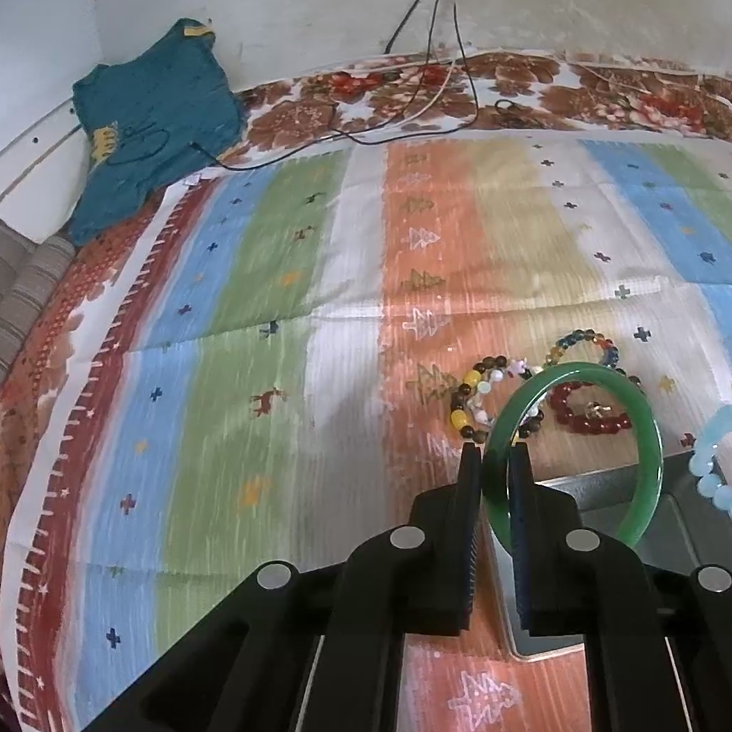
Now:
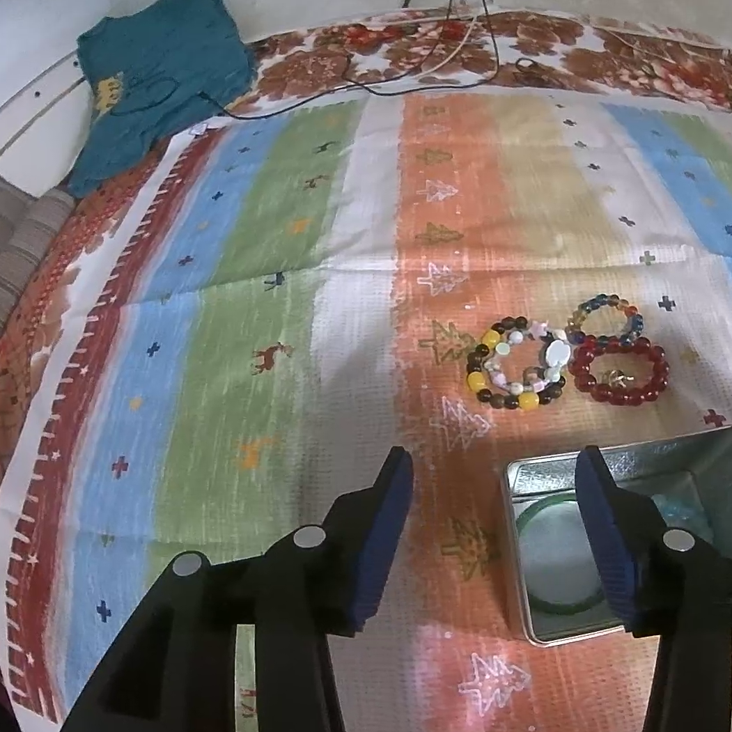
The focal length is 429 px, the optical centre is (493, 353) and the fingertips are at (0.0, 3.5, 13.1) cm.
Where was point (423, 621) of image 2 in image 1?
[414, 643]
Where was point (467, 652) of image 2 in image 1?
[457, 670]
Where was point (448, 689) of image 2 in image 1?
[439, 705]
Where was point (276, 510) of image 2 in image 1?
[276, 545]
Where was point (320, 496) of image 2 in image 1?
[316, 532]
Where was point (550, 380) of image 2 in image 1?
[529, 415]
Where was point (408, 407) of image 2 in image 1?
[395, 445]
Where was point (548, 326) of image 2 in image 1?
[526, 364]
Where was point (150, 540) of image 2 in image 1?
[158, 572]
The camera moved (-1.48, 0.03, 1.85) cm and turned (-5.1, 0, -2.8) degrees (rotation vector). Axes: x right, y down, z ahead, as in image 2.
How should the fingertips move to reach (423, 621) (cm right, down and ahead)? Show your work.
Match in image 1: (414, 643)
Lens distortion: too large to triangulate
Depth ≈ 19.8 cm
Right of the camera ≈ -3.8 cm
Down from the camera ≈ 14.6 cm
Offset = (right, down, depth) − fingertips = (-3.8, 14.6, 19.8) − (0.0, 3.5, 13.1) = (-3.8, 11.1, 6.7) cm
Between the fingers? no
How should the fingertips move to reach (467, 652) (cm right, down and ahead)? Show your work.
Match in image 1: (457, 670)
Lens distortion: too large to triangulate
Depth ≈ 19.0 cm
Right of the camera ≈ -1.4 cm
Down from the camera ≈ 16.1 cm
Offset = (right, down, depth) − fingertips = (-1.4, 16.1, 19.0) − (0.0, 3.5, 13.1) = (-1.4, 12.6, 5.9) cm
Between the fingers? no
